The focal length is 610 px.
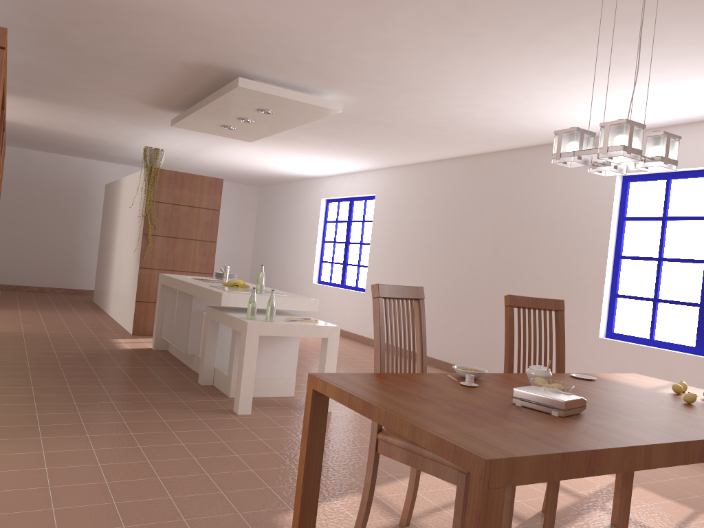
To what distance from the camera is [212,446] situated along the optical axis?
349 centimetres

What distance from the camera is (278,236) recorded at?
461 inches

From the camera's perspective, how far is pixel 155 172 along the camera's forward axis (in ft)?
23.7

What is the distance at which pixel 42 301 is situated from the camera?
9.59 metres

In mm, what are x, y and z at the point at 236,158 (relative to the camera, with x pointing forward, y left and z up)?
(9157, 1730, 1585)

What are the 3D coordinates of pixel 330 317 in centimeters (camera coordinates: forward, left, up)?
(961, 34, -84)

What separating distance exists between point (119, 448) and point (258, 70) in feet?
9.30

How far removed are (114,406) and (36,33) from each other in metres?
2.66

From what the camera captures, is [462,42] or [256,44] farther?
[256,44]

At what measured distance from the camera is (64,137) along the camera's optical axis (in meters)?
8.87

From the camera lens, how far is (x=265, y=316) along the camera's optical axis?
4.40 metres

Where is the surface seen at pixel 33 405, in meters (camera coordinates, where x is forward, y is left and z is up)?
(3.93, 2.05, -0.91)

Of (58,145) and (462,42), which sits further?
(58,145)

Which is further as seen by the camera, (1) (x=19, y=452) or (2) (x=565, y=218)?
(2) (x=565, y=218)

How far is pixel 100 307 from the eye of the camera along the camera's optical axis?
9.57 metres

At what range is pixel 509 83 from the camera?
168 inches

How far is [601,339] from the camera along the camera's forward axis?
5.30 meters

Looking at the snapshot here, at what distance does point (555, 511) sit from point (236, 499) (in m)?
1.39

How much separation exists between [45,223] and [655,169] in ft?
35.8

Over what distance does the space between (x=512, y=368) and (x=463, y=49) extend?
6.53ft

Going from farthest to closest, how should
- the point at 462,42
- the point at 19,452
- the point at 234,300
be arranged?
the point at 234,300
the point at 462,42
the point at 19,452

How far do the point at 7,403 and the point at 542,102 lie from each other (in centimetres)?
429

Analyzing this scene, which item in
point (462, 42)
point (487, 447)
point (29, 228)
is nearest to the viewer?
point (487, 447)
